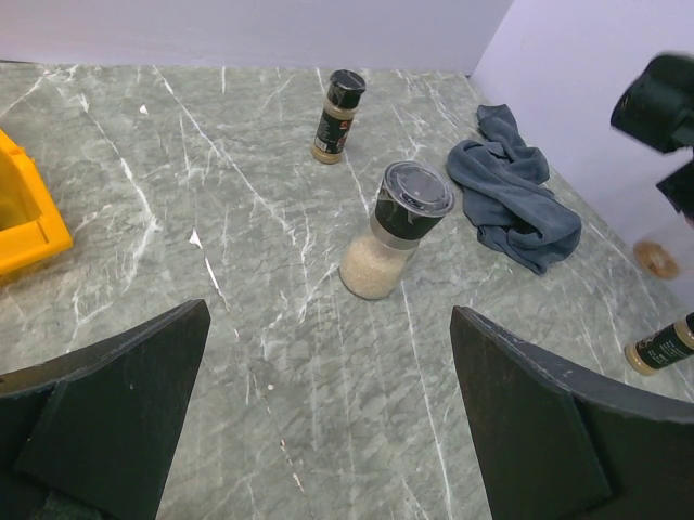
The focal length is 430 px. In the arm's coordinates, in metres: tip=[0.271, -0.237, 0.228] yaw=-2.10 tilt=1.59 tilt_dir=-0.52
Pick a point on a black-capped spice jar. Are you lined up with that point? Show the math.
Black-capped spice jar: at (337, 113)
Spot straight below the gripper: (243, 469)
Error right in the picture ≈ 0.033 m
Error up in the picture ≈ 0.353 m
Picture right, in the arm's axes = (cos(yaw), sin(yaw)) = (cos(-2.10), sin(-2.10)) = (-0.505, -0.863)
Picture up, in the arm's axes = (-sin(yaw), cos(yaw)) = (0.863, -0.505)
Move = error right × picture right + error up × picture up = 0.033 × (-0.505, -0.863) + 0.353 × (0.863, -0.505) = (0.288, -0.207) m
Goal = tip + move = (0.271, -0.237) + (0.288, -0.207) = (0.559, -0.444) m
Length of the move = √(0.288² + (-0.207)²) = 0.355 m
Lined up (within 0.02 m)? 0.355 ≥ 0.02, so no
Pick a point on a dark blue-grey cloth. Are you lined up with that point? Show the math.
Dark blue-grey cloth: at (514, 207)
Spot straight below the gripper: (243, 469)
Error right in the picture ≈ 0.266 m
Error up in the picture ≈ 0.302 m
Picture right, in the arm's axes = (cos(yaw), sin(yaw)) = (cos(-2.10), sin(-2.10)) = (-0.505, -0.863)
Picture up, in the arm's axes = (-sin(yaw), cos(yaw)) = (0.863, -0.505)
Move = error right × picture right + error up × picture up = 0.266 × (-0.505, -0.863) + 0.302 × (0.863, -0.505) = (0.126, -0.382) m
Goal = tip + move = (0.271, -0.237) + (0.126, -0.382) = (0.397, -0.619) m
Length of the move = √(0.126² + (-0.382)²) = 0.402 m
Lined up (within 0.02 m)? 0.402 ≥ 0.02, so no
